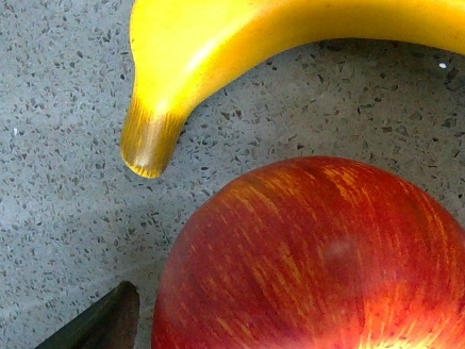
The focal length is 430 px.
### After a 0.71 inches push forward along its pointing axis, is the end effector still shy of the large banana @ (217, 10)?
yep

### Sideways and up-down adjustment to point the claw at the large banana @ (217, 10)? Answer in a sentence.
The sideways and vertical offset from the gripper's axis to the large banana @ (217, 10) is 0.8 inches to the left and 2.3 inches up.

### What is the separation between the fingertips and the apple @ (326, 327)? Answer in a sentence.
The separation between the fingertips and the apple @ (326, 327) measures 1.4 inches.

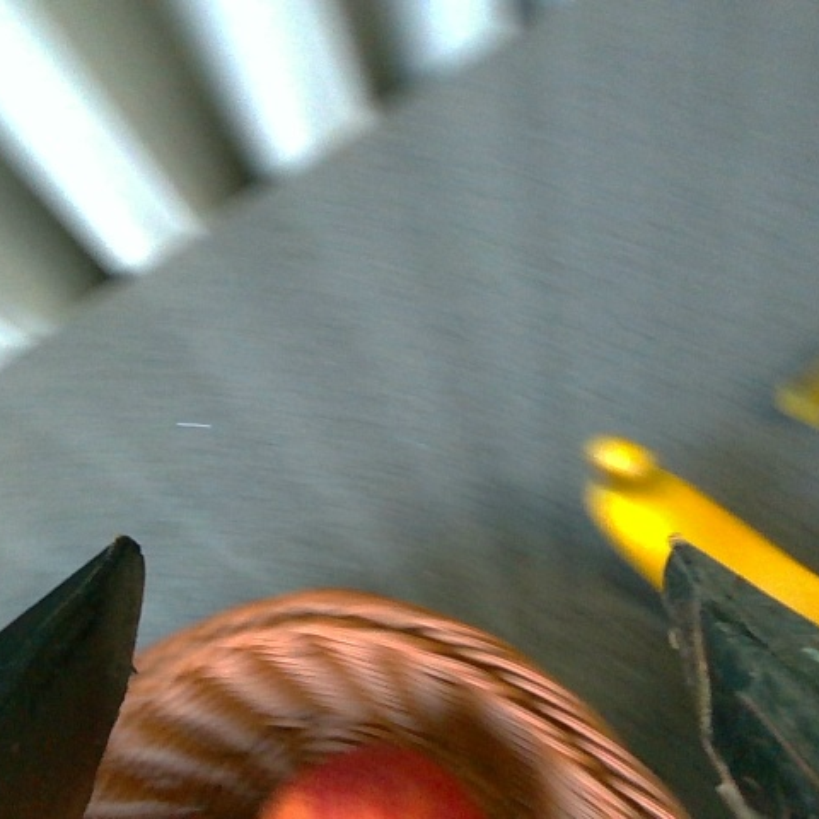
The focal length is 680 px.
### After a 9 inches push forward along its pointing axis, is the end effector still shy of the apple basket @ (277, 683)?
nope

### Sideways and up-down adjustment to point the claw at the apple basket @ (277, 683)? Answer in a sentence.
The sideways and vertical offset from the gripper's axis to the apple basket @ (277, 683) is 1.1 inches to the left and 5.7 inches down.

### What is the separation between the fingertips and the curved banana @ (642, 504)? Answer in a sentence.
The separation between the fingertips and the curved banana @ (642, 504) measures 6.3 inches.

